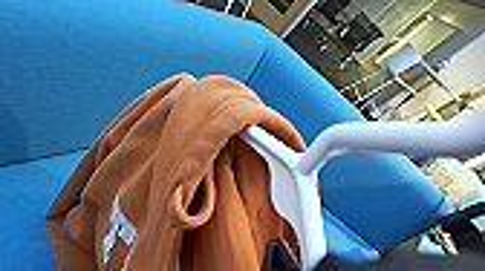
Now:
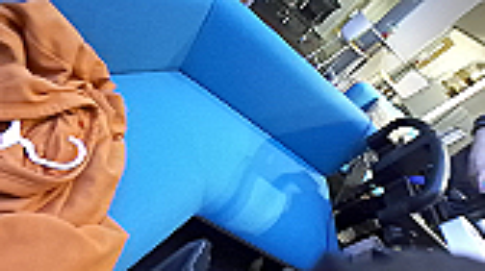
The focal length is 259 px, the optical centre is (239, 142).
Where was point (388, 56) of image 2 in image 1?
[437, 90]
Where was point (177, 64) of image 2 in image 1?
hidden
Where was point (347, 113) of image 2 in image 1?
[402, 166]
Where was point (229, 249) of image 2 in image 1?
out of view
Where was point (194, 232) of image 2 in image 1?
out of view
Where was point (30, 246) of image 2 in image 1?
out of view
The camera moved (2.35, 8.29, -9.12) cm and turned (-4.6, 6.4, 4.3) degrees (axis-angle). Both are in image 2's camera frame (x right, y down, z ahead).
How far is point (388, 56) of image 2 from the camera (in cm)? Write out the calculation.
Match in image 1: (437, 90)
Lens distortion: small
Without the rotation = (437, 90) rotated by (4.6, -6.4, -4.3) degrees = (393, 60)
Shift in x = 393 - 388 = 5 px, too small to triangulate
Depth: about 308.8 cm
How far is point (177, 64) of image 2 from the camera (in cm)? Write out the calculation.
Match in image 1: hidden, so can't triangulate
Depth: about 90.2 cm
